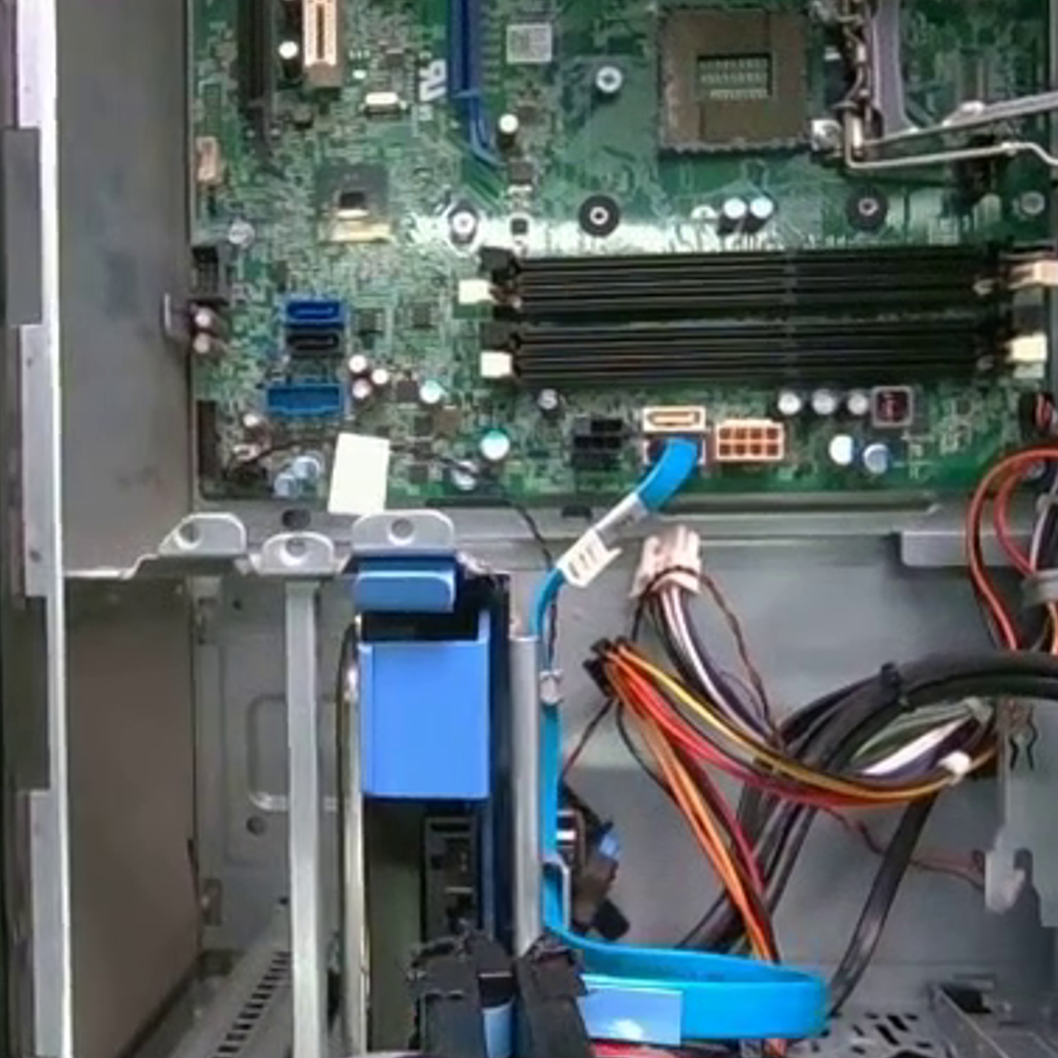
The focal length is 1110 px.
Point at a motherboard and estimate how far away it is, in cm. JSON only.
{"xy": [547, 205], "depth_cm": 32.1}
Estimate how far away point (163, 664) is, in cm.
31.3
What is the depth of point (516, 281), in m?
0.315
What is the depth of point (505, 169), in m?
0.321
